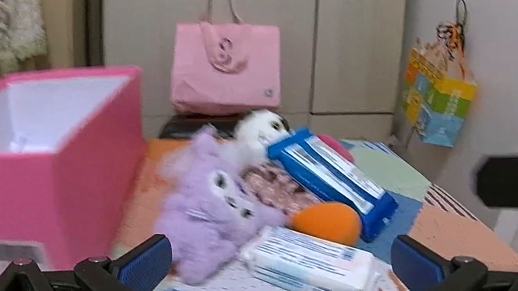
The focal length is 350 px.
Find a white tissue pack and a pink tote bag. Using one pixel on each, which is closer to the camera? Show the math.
White tissue pack: at (340, 275), depth ≈ 21.5 cm
Pink tote bag: at (226, 66), depth ≈ 98.5 cm
Depths: 21.5 < 98.5
Answer: white tissue pack
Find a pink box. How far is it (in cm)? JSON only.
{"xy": [25, 164], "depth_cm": 14.0}
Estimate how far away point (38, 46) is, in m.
0.901
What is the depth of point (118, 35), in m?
0.980
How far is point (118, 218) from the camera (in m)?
0.278
